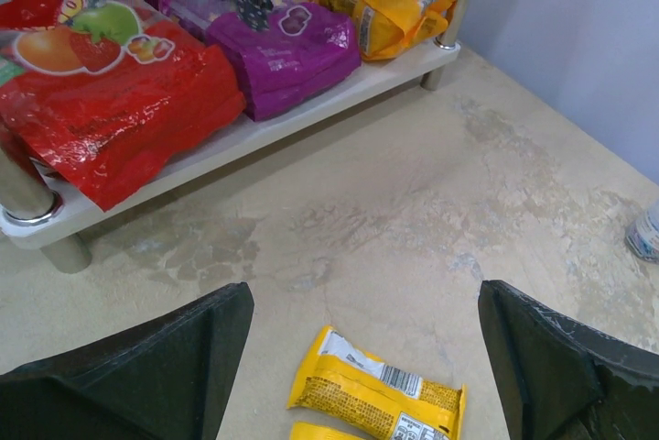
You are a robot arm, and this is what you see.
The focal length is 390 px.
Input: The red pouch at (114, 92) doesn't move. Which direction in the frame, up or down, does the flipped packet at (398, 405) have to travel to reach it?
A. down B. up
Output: B
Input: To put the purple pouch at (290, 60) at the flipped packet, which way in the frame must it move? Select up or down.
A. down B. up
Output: A
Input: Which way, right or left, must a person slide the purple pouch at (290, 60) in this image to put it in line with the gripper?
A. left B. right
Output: B
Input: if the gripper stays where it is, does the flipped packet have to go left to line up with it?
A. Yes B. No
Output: A
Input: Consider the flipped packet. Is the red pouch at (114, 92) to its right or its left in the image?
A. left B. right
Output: A
